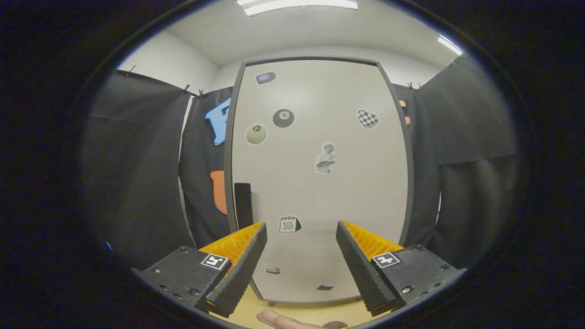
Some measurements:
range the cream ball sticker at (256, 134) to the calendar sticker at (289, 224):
0.207 meters
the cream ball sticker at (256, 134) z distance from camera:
0.277 meters
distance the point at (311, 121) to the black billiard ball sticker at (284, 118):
0.055 meters
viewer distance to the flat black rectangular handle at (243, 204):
0.240 meters
